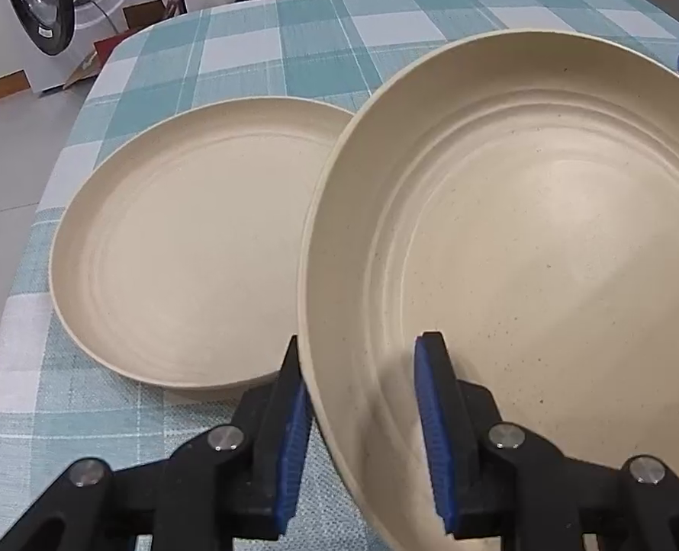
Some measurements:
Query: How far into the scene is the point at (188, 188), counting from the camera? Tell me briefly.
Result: Around 26.7 centimeters.
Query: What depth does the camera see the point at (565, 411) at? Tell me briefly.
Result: Roughly 13.0 centimeters.
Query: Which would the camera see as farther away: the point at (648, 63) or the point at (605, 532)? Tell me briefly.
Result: Farther: the point at (648, 63)
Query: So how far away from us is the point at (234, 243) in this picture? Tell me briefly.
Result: Roughly 24.4 centimeters from the viewpoint.
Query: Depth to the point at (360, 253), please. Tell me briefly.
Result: Approximately 13.6 centimeters.
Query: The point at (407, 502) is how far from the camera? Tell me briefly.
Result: The depth is 11.1 centimeters.
